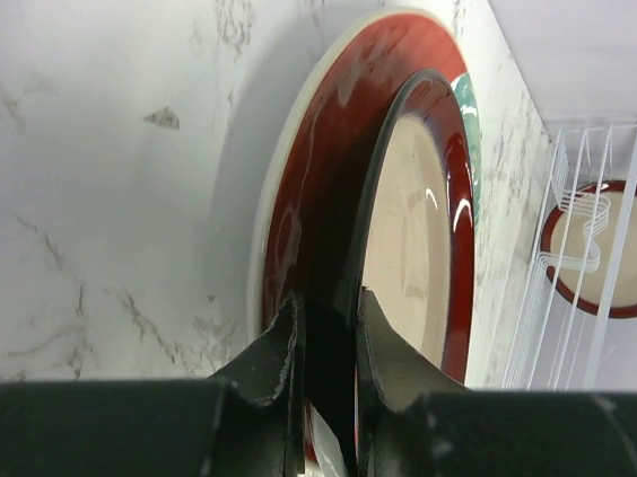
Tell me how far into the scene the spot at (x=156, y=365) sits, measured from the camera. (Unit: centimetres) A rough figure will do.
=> 14
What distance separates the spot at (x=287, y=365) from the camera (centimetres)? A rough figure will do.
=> 8
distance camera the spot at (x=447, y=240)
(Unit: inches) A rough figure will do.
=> 10
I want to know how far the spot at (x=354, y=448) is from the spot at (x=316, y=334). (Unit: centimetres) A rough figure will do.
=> 3
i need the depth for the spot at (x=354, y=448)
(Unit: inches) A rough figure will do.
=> 4
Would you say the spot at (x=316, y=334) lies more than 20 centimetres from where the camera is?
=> no
